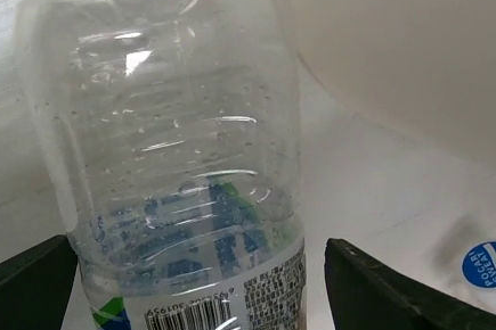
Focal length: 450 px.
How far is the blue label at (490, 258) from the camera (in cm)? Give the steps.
Physical span ~ 2.3 cm
Opposite edges: (490, 241), (490, 288)
Span in the image = 288 - 241 = 47 px
Distance from the camera = focal length * physical span / span in the image = 450 * 2.3 / 47 = 22.0 cm
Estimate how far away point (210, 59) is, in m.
0.152
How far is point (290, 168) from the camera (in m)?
0.182
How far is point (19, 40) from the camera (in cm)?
13.3
